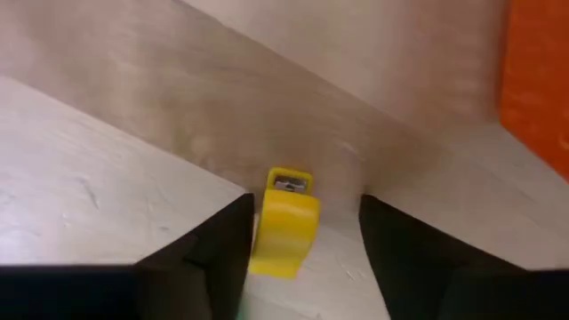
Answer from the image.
the small yellow stapler at (x=284, y=220) depth = 0.088 m
the spot at (x=526, y=161) camera range = 0.097 m
the spot at (x=197, y=131) depth (from camera) = 0.095 m
Euclidean the small yellow stapler at (x=284, y=220)–the spot at (x=517, y=167) = 0.082 m
